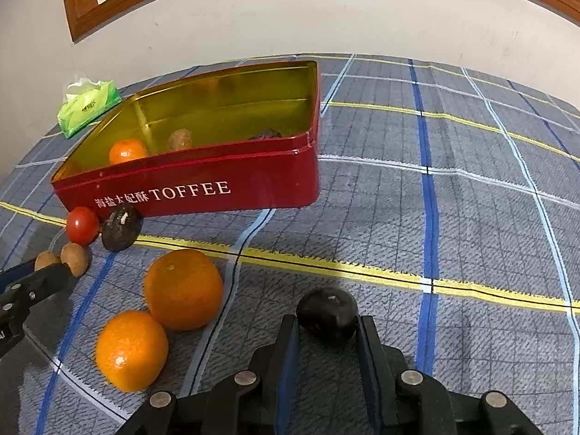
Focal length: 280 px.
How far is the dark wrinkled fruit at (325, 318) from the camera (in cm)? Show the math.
Actual size ≈ 2.3 cm
Opposite edges: (318, 338), (338, 288)
Size in pixels = √((338 − 318)² + (338 − 288)²) = 54 px
Depth = focal length × actual size / size in pixels = 280 × 2.3 / 54 = 11.9 cm
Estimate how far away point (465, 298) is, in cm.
14.0
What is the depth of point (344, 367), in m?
0.122
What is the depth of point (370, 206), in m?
0.183
